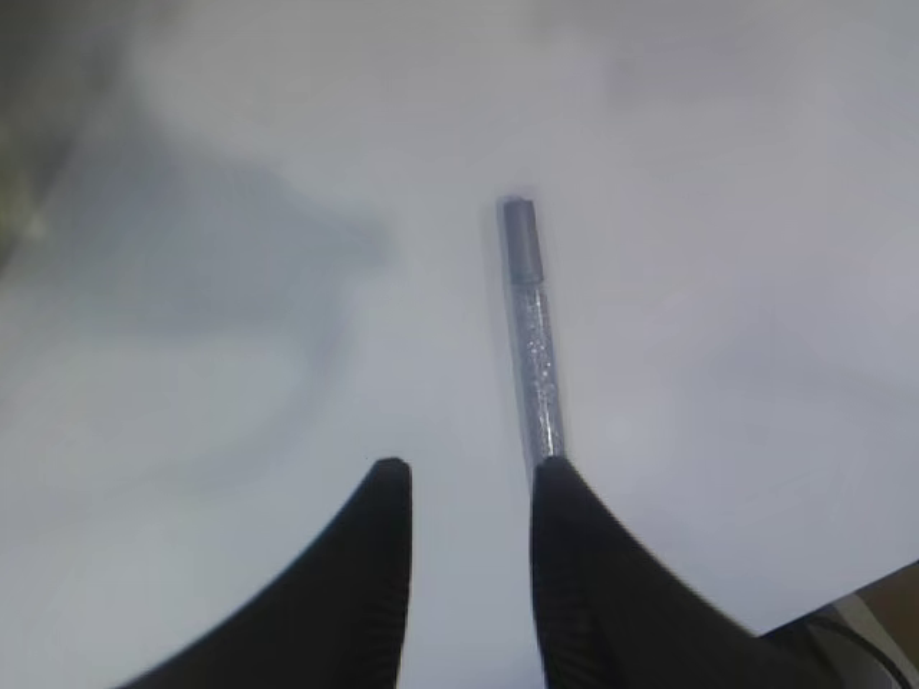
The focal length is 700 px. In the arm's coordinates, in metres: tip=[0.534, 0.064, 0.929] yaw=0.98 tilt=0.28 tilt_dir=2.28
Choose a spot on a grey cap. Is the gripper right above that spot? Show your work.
Grey cap: pixel (524, 261)
Where the gripper would land: (436, 358)
Gap right in the picture ≈ 0.034 m
Gap up in the picture ≈ 0.039 m
Picture right, in the arm's axes = (cos(yaw), sin(yaw)) = (cos(0.98), sin(0.98)) = (0.557, 0.830)
Picture up, in the arm's axes = (-sin(yaw), cos(yaw)) = (-0.830, 0.557)
Move = gap right * picture right + gap up * picture up = 0.034 * (0.557, 0.830) + 0.039 * (-0.830, 0.557) = (-0.013, 0.050) m
Target = tip + move = (0.534, 0.064) + (-0.013, 0.050) = (0.521, 0.114) m
Distance to move = sqrt((-0.013)^2 + 0.050^2) = 0.052 m
Lined up (within 0.02 m)? 0.052 >= 0.02, so no
